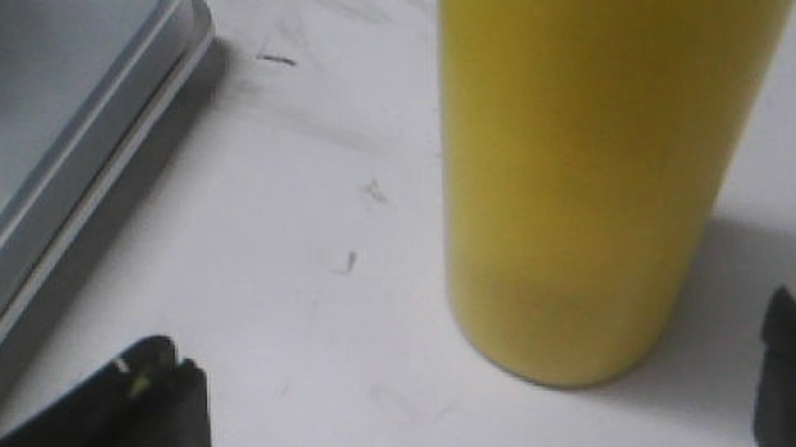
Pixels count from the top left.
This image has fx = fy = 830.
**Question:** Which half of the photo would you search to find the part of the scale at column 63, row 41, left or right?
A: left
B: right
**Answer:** A

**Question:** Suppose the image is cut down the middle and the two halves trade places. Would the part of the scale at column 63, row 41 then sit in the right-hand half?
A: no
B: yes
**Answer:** B

